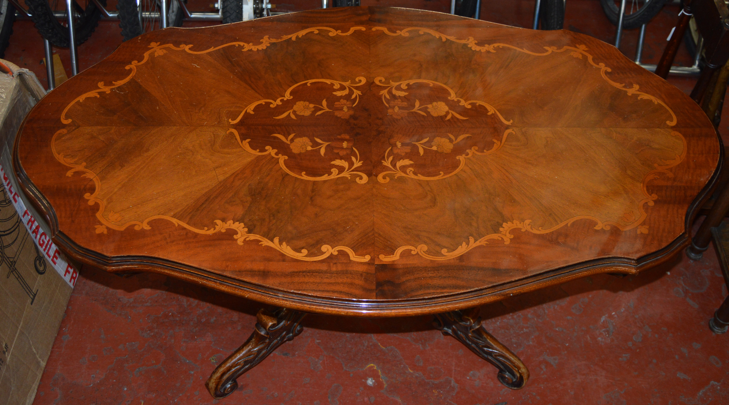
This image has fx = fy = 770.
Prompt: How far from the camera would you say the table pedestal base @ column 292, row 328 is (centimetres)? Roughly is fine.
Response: Roughly 151 cm.

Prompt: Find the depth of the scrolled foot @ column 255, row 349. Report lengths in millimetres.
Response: Depth: 1457 mm.

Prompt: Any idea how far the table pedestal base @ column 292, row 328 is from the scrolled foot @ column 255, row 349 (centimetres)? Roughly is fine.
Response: My estimate is 9 cm.

